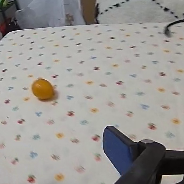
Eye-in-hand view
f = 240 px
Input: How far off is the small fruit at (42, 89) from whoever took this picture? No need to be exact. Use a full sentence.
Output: The z-distance from the camera to the small fruit at (42, 89) is 28 cm.
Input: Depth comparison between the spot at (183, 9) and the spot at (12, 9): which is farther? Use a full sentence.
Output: Of the spot at (183, 9) and the spot at (12, 9), the one with the larger depth is the spot at (12, 9).
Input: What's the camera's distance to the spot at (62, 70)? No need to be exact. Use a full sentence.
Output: The distance from the camera to the spot at (62, 70) is 34 cm.
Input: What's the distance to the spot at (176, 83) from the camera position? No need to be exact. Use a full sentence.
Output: The photo places the spot at (176, 83) at a depth of 28 cm.
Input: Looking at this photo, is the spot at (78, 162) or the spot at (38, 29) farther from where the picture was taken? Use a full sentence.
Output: Measured from the camera, the farther of the spot at (78, 162) and the spot at (38, 29) is the spot at (38, 29).
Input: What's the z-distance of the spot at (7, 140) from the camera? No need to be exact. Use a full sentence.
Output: The distance from the camera to the spot at (7, 140) is 24 cm.
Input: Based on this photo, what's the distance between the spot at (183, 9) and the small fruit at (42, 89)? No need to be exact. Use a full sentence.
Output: The distance of the spot at (183, 9) from the small fruit at (42, 89) is about 53 cm.
